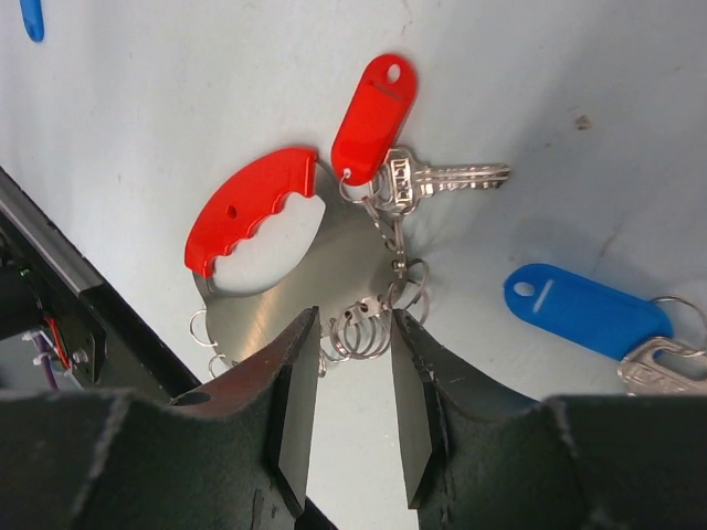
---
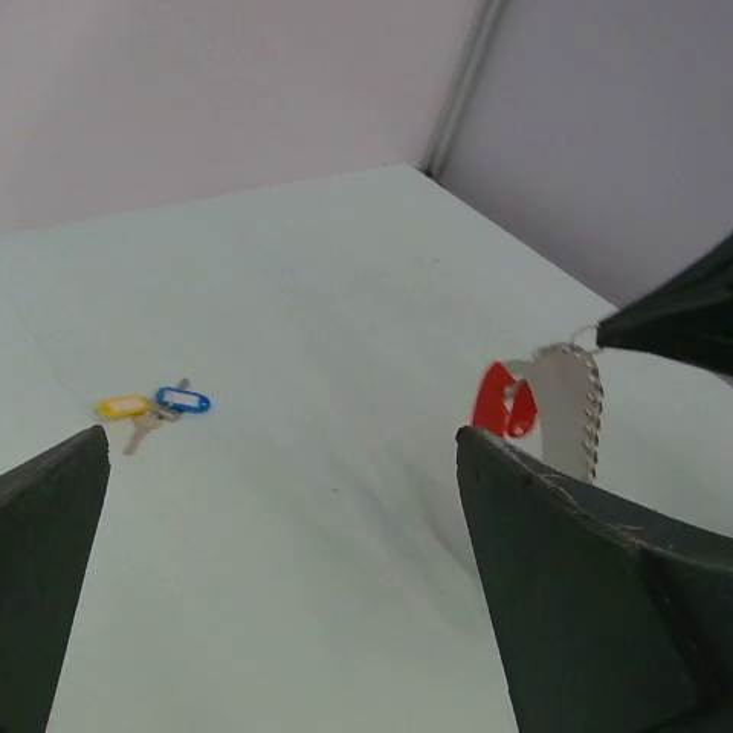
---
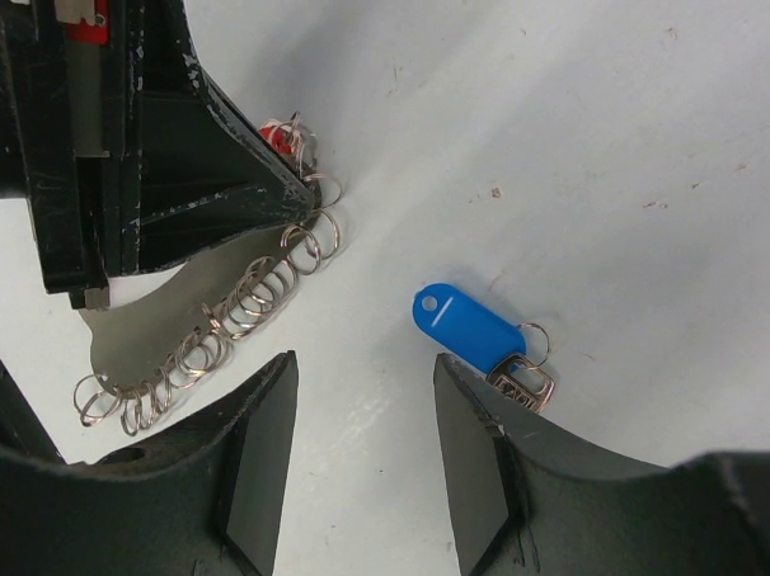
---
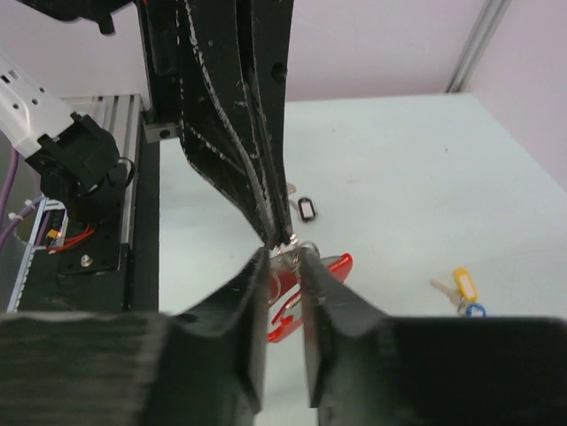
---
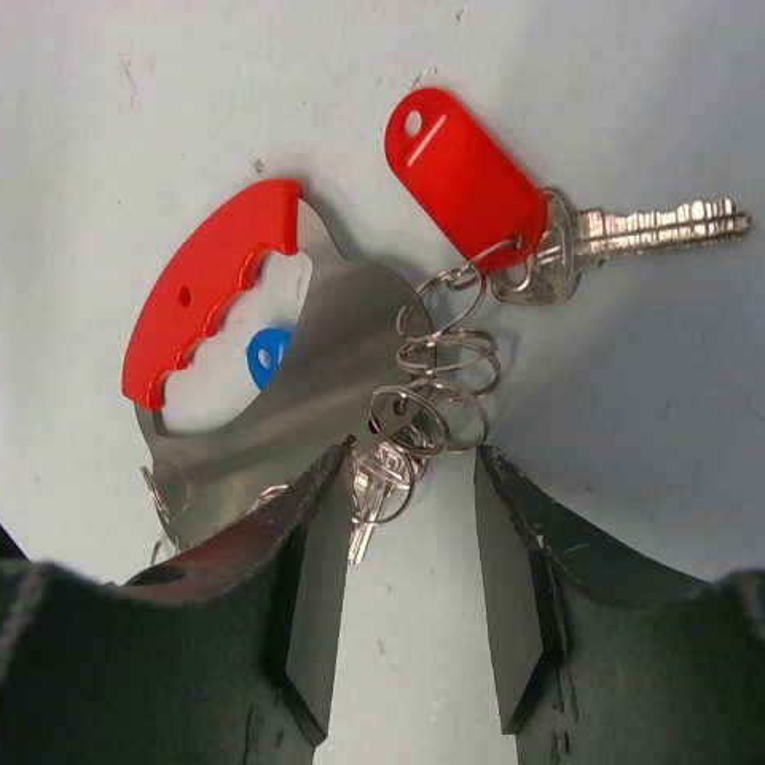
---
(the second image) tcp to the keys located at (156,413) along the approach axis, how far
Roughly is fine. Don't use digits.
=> Twenty-two centimetres
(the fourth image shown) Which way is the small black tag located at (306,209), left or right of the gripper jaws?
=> Right
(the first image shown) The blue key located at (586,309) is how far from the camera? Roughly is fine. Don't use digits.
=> Thirteen centimetres
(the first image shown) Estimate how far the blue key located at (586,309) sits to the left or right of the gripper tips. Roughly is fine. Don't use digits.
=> Right seven centimetres
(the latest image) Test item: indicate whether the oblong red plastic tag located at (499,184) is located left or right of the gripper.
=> Right
